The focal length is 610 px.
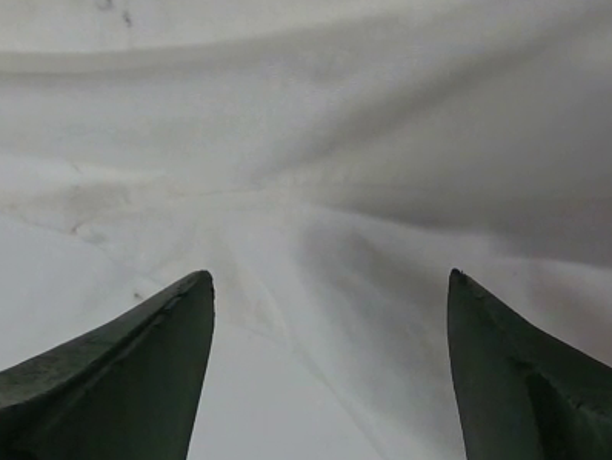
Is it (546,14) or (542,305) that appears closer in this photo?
(546,14)

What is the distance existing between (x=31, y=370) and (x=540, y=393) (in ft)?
0.232

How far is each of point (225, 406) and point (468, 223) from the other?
143 mm

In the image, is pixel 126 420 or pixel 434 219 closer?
pixel 126 420

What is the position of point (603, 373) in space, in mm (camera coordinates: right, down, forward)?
(42, 20, 83)

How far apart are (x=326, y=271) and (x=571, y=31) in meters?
0.105

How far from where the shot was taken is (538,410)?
7.4 centimetres

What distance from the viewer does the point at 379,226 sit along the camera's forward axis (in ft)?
0.603

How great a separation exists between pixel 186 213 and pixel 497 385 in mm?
145

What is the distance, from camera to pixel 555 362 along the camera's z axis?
0.087m

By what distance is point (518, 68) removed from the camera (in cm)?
14.4

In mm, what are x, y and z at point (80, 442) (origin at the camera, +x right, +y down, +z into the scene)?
(-29, 27, 80)

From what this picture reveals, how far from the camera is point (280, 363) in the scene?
233mm

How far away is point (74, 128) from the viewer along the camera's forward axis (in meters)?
0.220

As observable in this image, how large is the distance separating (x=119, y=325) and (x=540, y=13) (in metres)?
0.113

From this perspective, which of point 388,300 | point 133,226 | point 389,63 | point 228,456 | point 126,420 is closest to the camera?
point 126,420

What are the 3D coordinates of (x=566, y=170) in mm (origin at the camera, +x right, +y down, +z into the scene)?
(67, -15, 150)

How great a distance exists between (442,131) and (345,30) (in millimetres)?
37

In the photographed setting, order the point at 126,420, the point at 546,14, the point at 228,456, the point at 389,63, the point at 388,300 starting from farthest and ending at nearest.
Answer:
1. the point at 228,456
2. the point at 388,300
3. the point at 389,63
4. the point at 546,14
5. the point at 126,420

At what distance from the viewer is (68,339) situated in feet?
0.950

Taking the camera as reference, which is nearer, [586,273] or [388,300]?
[586,273]

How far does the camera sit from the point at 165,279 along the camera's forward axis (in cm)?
23.9

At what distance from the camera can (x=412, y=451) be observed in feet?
0.736
